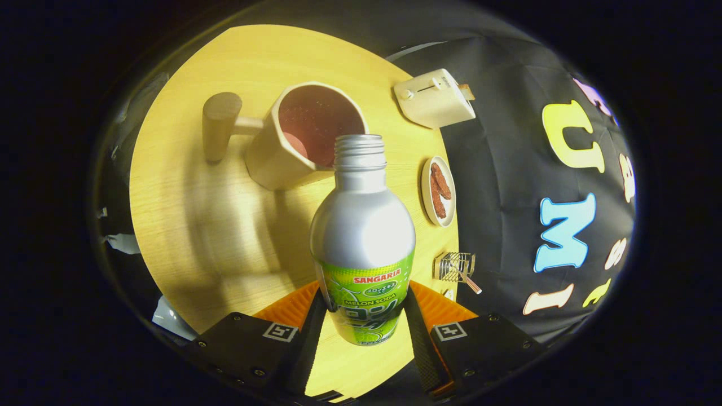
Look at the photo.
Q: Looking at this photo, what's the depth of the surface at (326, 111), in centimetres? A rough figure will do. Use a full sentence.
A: In this image, the depth of the surface at (326, 111) is roughly 14cm.
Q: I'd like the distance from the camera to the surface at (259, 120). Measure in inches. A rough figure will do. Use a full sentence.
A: In this image, the depth of the surface at (259, 120) is roughly 4in.
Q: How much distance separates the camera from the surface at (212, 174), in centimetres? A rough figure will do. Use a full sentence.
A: The z-distance from the camera to the surface at (212, 174) is 15cm.
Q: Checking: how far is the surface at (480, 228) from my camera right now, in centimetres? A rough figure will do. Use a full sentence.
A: In this image, the depth of the surface at (480, 228) is roughly 63cm.
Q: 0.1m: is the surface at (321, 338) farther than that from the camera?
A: yes
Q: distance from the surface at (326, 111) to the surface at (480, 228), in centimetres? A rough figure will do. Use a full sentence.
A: The distance from the surface at (326, 111) to the surface at (480, 228) is 72cm.
